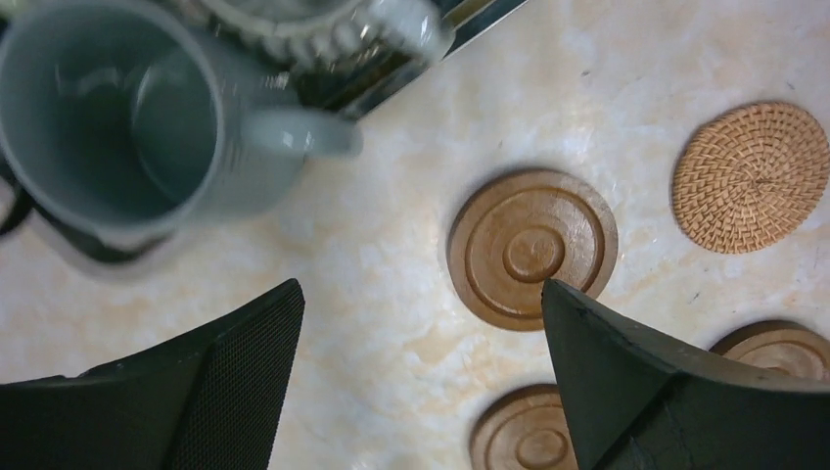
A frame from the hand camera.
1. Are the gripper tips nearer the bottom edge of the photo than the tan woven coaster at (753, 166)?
Yes.
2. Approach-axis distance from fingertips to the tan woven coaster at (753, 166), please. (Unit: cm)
12.3 cm or so.
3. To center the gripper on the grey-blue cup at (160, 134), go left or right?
Left for the grey-blue cup at (160, 134).
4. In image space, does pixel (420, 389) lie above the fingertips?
No.
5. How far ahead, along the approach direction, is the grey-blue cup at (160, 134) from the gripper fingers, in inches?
4.6 in along the approach axis.
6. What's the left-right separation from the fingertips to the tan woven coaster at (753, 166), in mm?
About 210 mm right.
